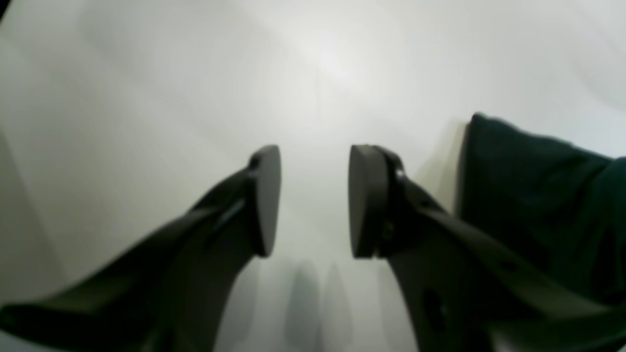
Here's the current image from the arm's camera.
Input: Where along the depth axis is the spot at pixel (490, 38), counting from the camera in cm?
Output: 24.6 cm
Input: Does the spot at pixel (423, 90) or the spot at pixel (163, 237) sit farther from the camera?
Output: the spot at pixel (423, 90)
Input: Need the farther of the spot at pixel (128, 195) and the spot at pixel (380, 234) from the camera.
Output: the spot at pixel (128, 195)
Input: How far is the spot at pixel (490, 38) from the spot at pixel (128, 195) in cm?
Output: 33.1 cm
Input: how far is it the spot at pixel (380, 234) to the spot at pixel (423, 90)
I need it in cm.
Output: 17.4 cm
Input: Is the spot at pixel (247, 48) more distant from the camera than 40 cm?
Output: no
